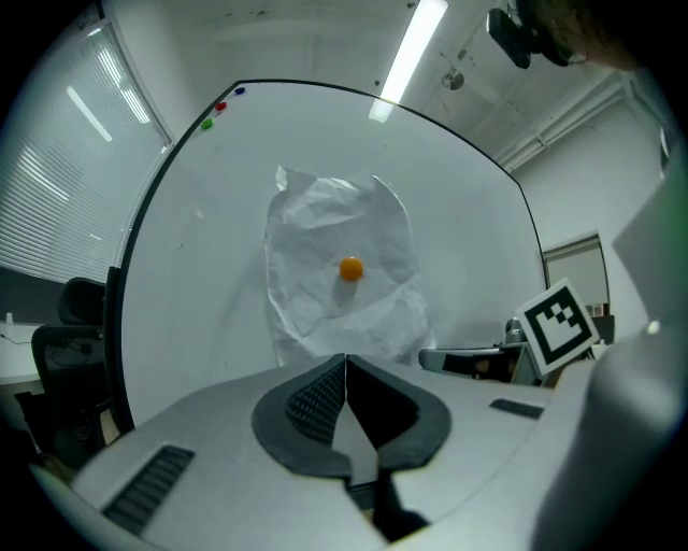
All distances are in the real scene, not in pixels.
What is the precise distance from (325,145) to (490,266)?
1.345ft

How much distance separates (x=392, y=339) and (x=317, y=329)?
0.097 metres

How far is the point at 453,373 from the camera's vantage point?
146mm

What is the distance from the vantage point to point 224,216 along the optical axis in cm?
18.1

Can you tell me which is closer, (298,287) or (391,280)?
(298,287)

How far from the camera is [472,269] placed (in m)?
0.261

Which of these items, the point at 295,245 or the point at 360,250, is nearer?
the point at 295,245

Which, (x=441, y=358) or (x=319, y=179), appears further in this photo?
(x=319, y=179)

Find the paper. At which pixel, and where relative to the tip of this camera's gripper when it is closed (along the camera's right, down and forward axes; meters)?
(338, 269), offset (-0.014, -0.060, 0.091)

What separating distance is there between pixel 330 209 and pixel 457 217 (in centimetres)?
25.8

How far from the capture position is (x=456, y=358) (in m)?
0.150

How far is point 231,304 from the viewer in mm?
166

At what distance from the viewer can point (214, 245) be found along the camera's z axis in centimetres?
17.2

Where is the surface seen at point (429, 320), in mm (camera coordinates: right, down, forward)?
(127, 66, 218)

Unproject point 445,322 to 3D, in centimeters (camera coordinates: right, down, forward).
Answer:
(16.1, 7.4, 22.5)

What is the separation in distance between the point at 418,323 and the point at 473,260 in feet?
0.607

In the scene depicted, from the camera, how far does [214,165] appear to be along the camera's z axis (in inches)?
7.42

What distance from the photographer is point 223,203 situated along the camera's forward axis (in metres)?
0.183
